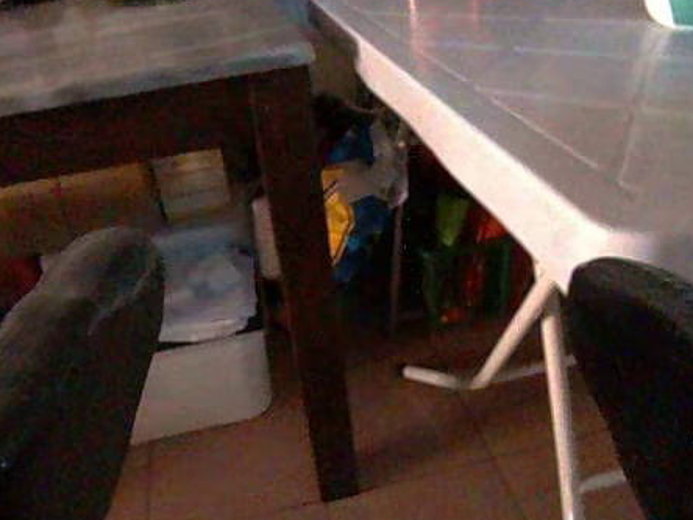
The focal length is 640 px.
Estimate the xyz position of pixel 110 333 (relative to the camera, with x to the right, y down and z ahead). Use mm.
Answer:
(-28, 9, 76)

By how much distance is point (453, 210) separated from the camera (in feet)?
3.601

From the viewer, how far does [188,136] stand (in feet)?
2.072

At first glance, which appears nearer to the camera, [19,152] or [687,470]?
[687,470]

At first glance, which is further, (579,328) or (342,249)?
(342,249)

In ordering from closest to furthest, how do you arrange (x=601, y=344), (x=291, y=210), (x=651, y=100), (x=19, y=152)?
(x=601, y=344) < (x=651, y=100) < (x=19, y=152) < (x=291, y=210)

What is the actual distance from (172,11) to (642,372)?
835 mm

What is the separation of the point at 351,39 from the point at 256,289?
0.539 metres

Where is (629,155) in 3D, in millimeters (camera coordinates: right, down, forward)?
(143, -53, 320)

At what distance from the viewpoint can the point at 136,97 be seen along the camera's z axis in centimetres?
59.1

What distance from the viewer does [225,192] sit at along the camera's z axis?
1.187 metres

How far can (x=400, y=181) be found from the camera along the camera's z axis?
982 mm

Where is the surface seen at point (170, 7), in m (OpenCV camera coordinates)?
(-0.236, -0.341, 0.831)

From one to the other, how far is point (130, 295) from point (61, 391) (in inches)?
0.82

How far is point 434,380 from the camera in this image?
1.085m

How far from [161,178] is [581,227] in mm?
978

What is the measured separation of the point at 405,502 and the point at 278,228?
0.513m

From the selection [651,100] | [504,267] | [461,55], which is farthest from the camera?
[504,267]

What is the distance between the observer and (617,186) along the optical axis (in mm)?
294

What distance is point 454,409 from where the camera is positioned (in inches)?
43.85

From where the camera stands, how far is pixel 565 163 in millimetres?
321

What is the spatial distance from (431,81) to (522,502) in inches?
28.63

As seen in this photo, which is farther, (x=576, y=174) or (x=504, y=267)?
(x=504, y=267)
